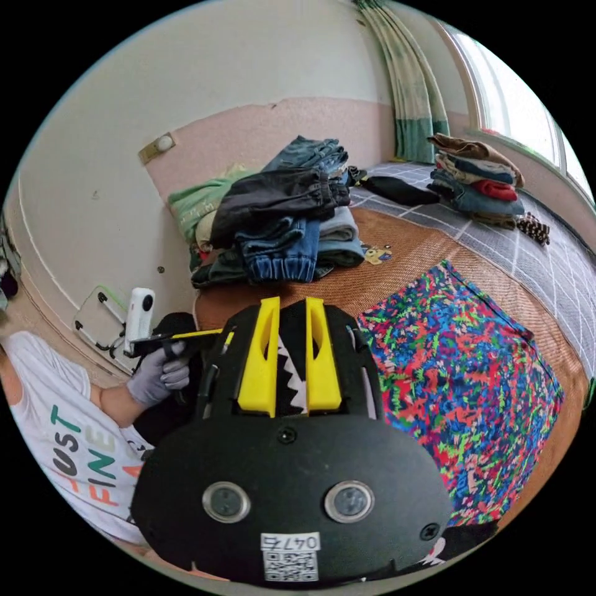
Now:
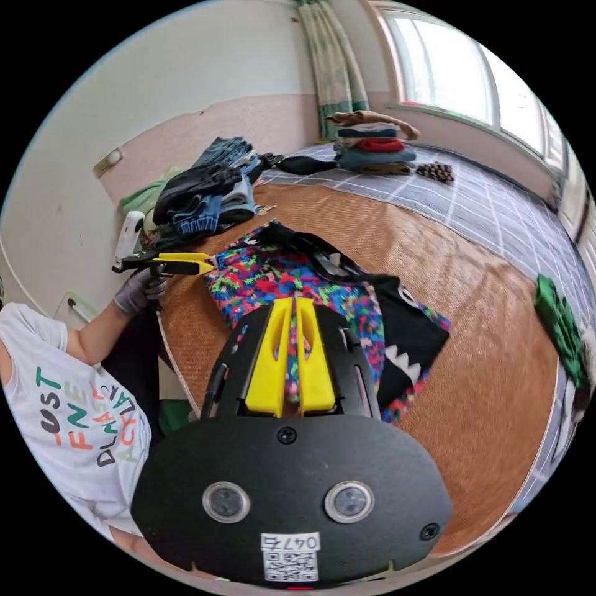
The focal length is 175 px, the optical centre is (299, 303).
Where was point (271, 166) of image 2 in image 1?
[355, 182]
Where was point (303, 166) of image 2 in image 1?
[402, 192]
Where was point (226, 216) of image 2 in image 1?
[325, 256]
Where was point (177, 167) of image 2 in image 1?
[242, 167]
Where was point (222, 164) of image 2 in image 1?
[320, 174]
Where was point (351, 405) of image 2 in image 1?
on the gripper
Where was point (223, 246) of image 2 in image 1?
hidden
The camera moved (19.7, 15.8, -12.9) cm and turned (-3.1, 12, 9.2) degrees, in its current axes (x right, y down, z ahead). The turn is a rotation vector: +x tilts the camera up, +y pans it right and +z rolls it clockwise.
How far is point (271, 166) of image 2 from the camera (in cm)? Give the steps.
Match in image 1: (355, 182)
Lens distortion: too large to triangulate
Depth: about 88.2 cm
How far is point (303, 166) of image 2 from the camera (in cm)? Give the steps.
Match in image 1: (402, 192)
Lens distortion: too large to triangulate
Depth: about 75.1 cm
